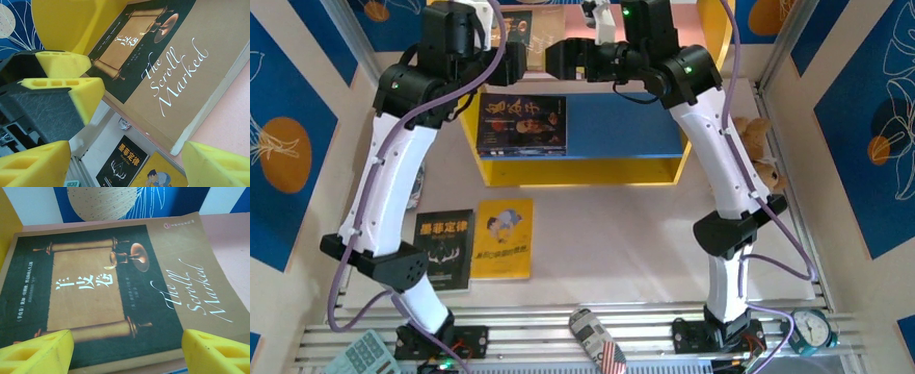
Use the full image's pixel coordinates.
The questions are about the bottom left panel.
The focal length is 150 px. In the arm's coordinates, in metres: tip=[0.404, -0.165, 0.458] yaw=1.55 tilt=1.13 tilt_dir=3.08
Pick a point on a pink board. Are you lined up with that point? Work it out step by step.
Pink board: pixel (230, 233)
Where the gripper would land if lowered straight down: (125, 346)
Gap right in the image ≈ 0.154 m
Gap up in the image ≈ 0.159 m
Image right, in the arm's axes = (cos(yaw), sin(yaw)) = (cos(1.55), sin(1.55)) = (0.021, 1.000)
Image up, in the arm's axes = (-sin(yaw), cos(yaw)) = (-1.000, 0.021)
Move = gap right × image right + gap up × image up = 0.154 × (0.021, 1.000) + 0.159 × (-1.000, 0.021) = (-0.156, 0.157) m
Target = tip + move = (0.404, -0.165) + (-0.156, 0.157) = (0.248, -0.008) m
Distance to move = √((-0.156)² + 0.157²) = 0.221 m
Lined up (within 0.02 m)? 0.221 ≥ 0.02, so no
